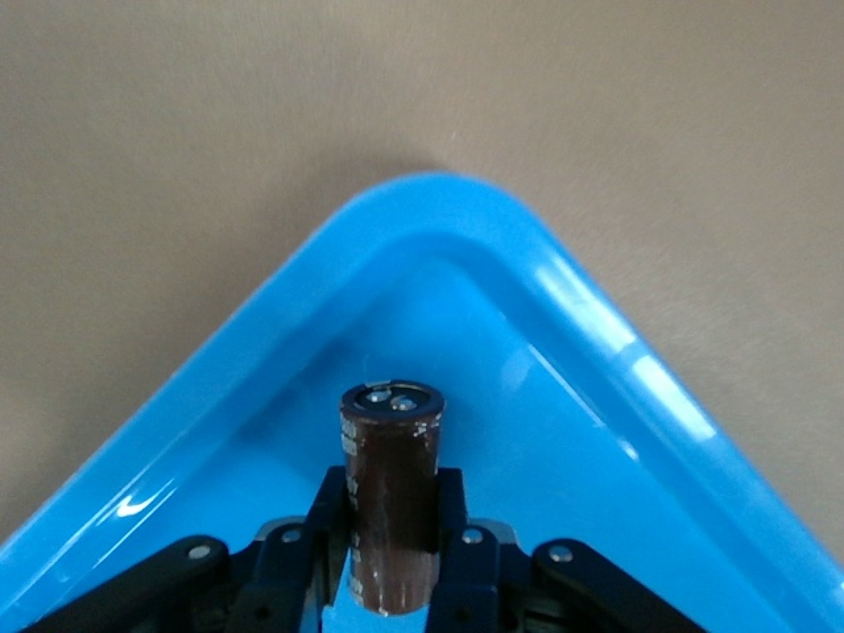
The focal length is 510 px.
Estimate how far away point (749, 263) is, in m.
0.156
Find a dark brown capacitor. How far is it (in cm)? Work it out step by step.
Pixel: (389, 495)
Edge pixels: (350, 498), (437, 498)
Apparent span = 437 − 350 = 87 px
Actual span ≈ 2.4 cm
Depth = focal length × actual span ÷ apparent span = 510 × 2.4 ÷ 87 = 14.1 cm
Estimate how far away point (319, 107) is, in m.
0.147
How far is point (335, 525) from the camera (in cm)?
13.1
